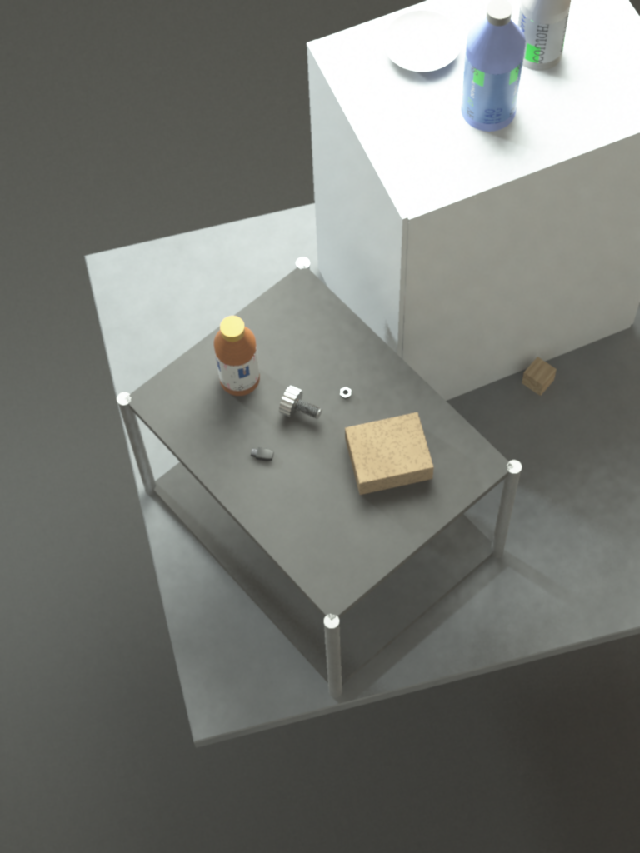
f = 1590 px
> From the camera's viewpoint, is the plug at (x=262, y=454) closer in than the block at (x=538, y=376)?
yes
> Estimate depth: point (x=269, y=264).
about 8.3 feet
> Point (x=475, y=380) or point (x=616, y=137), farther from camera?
point (x=475, y=380)
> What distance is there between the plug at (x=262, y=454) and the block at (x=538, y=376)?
about 1.8 feet
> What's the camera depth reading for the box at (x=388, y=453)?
about 6.6 feet
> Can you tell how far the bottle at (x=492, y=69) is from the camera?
about 6.1 feet
